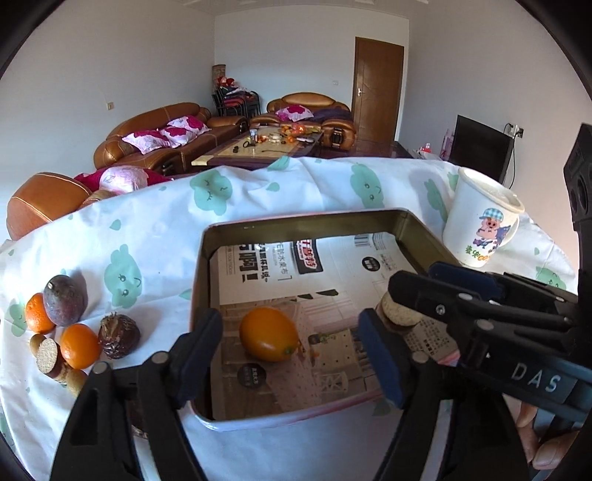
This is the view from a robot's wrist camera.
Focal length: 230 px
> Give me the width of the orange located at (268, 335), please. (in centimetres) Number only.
3.9
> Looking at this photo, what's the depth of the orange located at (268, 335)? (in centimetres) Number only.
12.7
